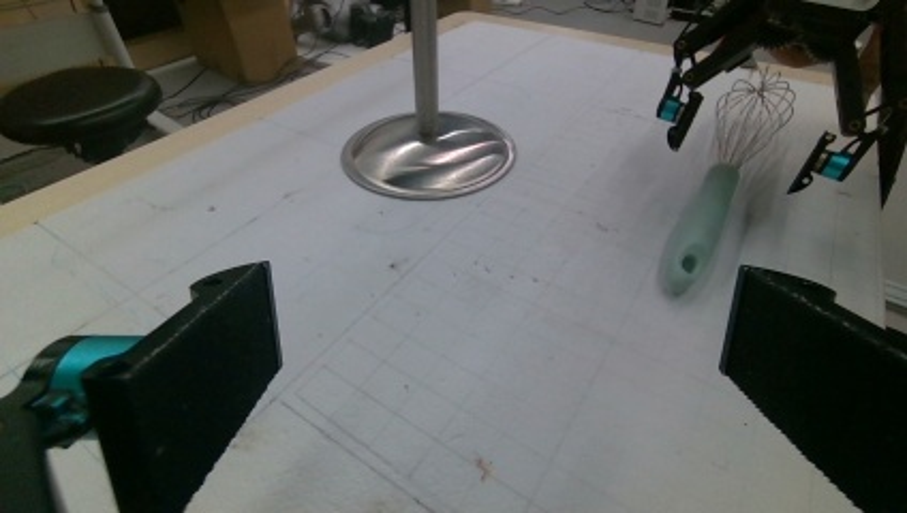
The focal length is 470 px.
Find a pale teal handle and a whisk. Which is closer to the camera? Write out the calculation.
Pale teal handle: pixel (694, 238), depth ~ 28.0 cm
Whisk: pixel (754, 110), depth ~ 46.2 cm
Compare the depths: 28.0 < 46.2
Closer to the camera: pale teal handle
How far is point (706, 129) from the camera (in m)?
0.432
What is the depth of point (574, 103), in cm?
47.6
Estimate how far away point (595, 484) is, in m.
0.195
